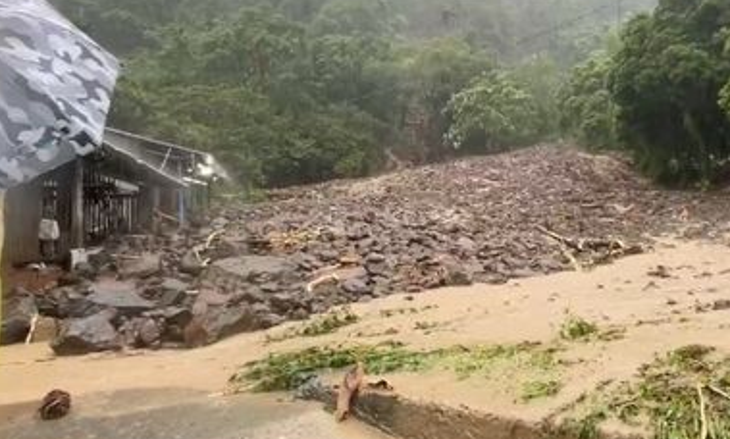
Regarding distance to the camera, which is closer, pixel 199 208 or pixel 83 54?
pixel 83 54

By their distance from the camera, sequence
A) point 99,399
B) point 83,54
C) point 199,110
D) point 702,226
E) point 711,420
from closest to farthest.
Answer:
1. point 711,420
2. point 83,54
3. point 99,399
4. point 702,226
5. point 199,110

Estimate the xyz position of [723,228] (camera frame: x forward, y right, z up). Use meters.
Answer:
(14.01, 6.93, -0.17)

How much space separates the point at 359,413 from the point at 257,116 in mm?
29291

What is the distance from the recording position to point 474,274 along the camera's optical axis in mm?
9409

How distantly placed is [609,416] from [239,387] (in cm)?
231

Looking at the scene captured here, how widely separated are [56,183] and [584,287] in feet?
29.6

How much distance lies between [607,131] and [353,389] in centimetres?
2902

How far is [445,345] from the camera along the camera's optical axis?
15.2 ft

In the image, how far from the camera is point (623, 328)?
15.6 ft

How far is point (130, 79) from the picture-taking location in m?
27.0

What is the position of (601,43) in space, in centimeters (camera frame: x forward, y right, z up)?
(5020, 1630, 1211)

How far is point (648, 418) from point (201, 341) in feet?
17.4

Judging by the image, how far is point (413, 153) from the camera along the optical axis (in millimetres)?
40149

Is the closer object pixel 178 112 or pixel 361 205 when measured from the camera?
pixel 361 205

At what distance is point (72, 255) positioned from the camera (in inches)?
476

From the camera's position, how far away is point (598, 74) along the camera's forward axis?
30292 mm

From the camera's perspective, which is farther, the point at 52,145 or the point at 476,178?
the point at 476,178

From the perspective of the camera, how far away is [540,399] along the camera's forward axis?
9.10ft

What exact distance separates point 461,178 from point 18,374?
19.0 m

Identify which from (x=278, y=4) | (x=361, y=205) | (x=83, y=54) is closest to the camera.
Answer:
(x=83, y=54)

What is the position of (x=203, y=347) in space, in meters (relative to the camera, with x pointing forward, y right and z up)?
(6.82, -1.49, -1.19)

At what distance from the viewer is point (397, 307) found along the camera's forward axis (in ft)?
25.2
